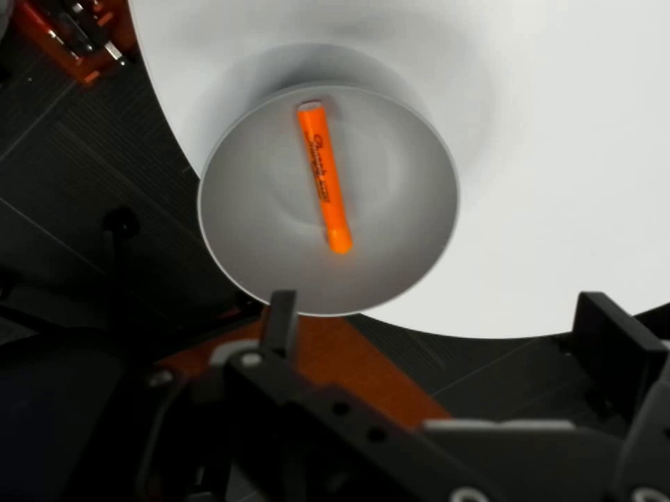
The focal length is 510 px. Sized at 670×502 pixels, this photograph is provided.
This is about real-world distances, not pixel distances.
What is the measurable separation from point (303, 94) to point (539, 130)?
0.186 metres

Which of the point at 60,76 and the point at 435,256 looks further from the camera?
the point at 60,76

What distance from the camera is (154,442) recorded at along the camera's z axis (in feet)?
0.287

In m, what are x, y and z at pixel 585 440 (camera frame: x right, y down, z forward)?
(0.045, 0.034, 0.092)

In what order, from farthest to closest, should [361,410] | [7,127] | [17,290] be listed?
[17,290]
[7,127]
[361,410]

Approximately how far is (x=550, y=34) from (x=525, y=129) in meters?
0.068

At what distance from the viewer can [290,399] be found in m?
0.094

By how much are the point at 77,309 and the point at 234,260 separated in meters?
1.146

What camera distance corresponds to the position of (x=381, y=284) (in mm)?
397

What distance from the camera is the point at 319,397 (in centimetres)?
9.4

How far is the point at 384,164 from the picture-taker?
394 mm

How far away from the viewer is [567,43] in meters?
0.357

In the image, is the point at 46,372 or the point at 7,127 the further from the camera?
the point at 7,127

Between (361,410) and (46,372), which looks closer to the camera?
(361,410)

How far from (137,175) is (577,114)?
95.5 cm

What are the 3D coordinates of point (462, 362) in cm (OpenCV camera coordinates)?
(37.3, 32.9, 149.8)

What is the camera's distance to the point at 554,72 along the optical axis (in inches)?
14.47

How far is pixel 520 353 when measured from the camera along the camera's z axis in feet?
4.891

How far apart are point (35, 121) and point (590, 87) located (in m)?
1.036

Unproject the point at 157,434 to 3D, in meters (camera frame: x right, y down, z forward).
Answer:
(-0.031, 0.032, 0.089)

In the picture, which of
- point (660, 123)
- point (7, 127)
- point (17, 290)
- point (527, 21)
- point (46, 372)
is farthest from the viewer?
point (17, 290)

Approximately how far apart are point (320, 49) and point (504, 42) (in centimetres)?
12.7

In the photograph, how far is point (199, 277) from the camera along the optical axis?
128.3 cm
